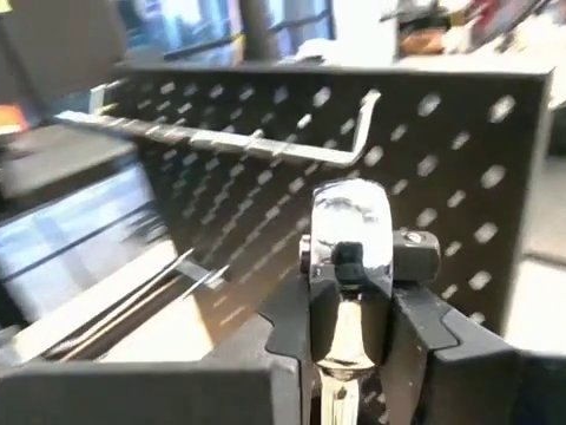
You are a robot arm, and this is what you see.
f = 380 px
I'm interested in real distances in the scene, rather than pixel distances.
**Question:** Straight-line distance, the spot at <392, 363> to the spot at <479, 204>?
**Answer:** 10 cm

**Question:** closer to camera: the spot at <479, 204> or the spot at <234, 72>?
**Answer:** the spot at <479, 204>

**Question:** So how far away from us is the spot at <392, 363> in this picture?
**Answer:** 8 cm

